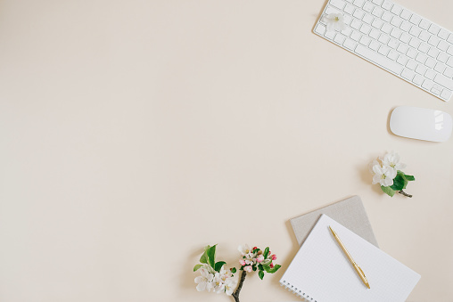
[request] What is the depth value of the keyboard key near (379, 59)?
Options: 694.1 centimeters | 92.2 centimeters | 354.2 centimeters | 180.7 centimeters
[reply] 92.2 centimeters
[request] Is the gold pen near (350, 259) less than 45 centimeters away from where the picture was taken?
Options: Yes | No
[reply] No
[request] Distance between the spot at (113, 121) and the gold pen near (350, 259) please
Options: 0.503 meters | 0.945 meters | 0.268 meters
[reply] 0.503 meters
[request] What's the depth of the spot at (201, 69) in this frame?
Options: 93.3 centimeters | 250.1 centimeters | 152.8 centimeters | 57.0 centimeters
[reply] 93.3 centimeters
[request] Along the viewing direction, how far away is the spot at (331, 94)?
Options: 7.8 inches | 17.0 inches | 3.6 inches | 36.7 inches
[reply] 36.7 inches
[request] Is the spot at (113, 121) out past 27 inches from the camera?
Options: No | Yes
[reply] Yes
